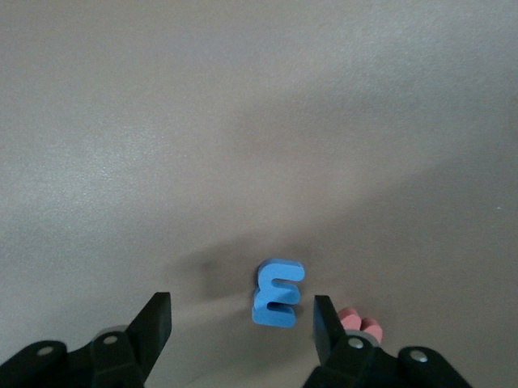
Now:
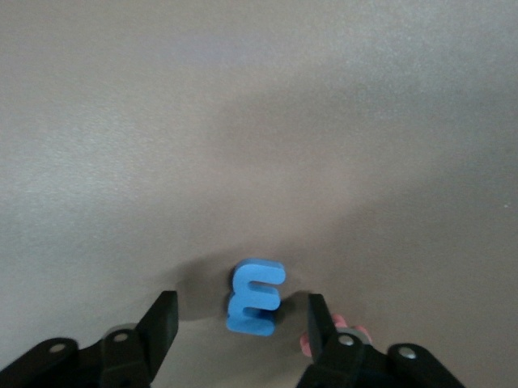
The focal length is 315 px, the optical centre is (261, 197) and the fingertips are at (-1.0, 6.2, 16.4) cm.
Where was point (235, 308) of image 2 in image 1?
[260, 303]
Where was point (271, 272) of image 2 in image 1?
[292, 270]
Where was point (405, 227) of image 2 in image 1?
[410, 228]
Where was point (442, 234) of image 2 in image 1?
[442, 233]
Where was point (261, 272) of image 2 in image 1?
[282, 270]
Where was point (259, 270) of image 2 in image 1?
[281, 269]
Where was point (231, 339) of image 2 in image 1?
[256, 331]
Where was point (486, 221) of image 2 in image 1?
[482, 222]
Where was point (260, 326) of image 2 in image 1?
[282, 319]
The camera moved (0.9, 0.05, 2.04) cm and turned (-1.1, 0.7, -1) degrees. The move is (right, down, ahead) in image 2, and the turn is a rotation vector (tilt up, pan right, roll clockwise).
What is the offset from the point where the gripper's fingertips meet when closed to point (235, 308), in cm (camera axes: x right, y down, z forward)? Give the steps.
In image 1: (260, 303)
Lens distortion: small
Corrected for the turn = (260, 303) rotated by (1.1, -0.7, 1) degrees = (254, 296)
Disparity in x = 254 − 235 = 19 px
Pixels from centre = 254 − 261 = -7 px
Depth = (focal length × move right − pixels from centre × move ahead) / disparity = (315 × 0.9 − (-7) × 2.04) / 19 = (283.5 − (-14.28)) / 19 = 297.78 / 19 = 15.7 cm
Right of the camera = (x − centre x) × depth / focal length = (235 − 261) × 15.7 / 315 = -1.3 cm
Down from the camera = (y − centre y) × depth / focal length = (308 − 197) × 15.7 / 315 = 5.5 cm
From the fingertips = (right, down, depth) − fingertips = (-1.3, 5.5, 15.7) − (-1.0, 6.2, 16.4) = (-0.3, -0.7, -0.7) cm
Between the fingers? yes
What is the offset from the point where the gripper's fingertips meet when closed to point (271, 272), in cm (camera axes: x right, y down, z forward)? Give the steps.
In image 1: (292, 270)
Lens distortion: small
Corrected for the turn = (292, 270) rotated by (1.1, -0.7, 1) degrees = (287, 264)
Disparity in x = 287 − 271 = 16 px
Pixels from centre = 287 − 261 = 26 px
Depth = (focal length × move right − pixels from centre × move ahead) / disparity = (315 × 0.9 − 26 × 2.04) / 16 = (283.5 − 53.04) / 16 = 230.46 / 16 = 14.4 cm
Right of the camera = (x − centre x) × depth / focal length = (271 − 261) × 14.4 / 315 = 0.5 cm
Down from the camera = (y − centre y) × depth / focal length = (272 − 197) × 14.4 / 315 = 3.4 cm
From the fingertips = (right, down, depth) − fingertips = (0.5, 3.4, 14.4) − (-1.0, 6.2, 16.4) = (1.5, -2.8, -2.0) cm
Between the fingers? no
